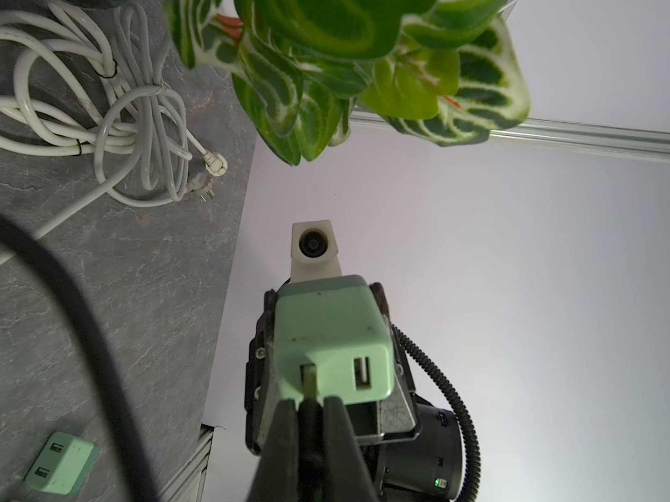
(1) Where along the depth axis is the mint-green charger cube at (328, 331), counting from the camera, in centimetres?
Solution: roughly 10.3 centimetres
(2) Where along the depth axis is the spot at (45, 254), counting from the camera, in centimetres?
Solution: roughly 23.5 centimetres
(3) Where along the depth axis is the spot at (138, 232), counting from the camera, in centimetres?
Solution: roughly 34.3 centimetres
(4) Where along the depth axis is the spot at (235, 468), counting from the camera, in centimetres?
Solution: roughly 70.2 centimetres
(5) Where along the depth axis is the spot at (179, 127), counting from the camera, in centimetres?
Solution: roughly 33.2 centimetres
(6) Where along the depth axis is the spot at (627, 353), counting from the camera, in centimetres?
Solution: roughly 68.9 centimetres
